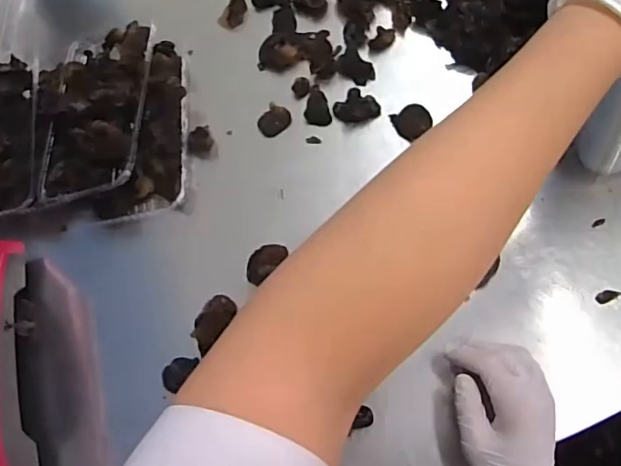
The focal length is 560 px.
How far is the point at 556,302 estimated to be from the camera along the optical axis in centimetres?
44.2

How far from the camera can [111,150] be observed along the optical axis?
1.733ft

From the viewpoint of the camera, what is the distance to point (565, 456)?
41.51 inches

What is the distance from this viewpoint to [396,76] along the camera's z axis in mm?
556

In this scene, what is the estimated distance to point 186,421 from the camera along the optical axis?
19.2 cm

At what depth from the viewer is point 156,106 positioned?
22.50 inches

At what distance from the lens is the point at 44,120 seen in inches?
22.70

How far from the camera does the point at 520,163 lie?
217 millimetres

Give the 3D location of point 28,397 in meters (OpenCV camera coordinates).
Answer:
(-0.269, 0.176, 0.494)

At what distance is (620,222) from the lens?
18.00 inches
